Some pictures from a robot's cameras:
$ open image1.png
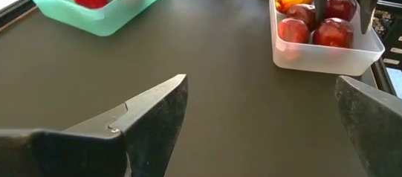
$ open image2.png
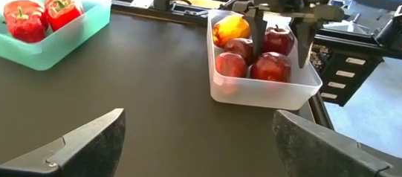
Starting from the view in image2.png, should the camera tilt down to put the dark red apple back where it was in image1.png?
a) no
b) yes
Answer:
b
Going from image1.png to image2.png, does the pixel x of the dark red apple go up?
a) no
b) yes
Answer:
a
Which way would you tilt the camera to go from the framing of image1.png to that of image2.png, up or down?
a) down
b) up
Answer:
b
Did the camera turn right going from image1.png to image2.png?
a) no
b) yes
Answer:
b
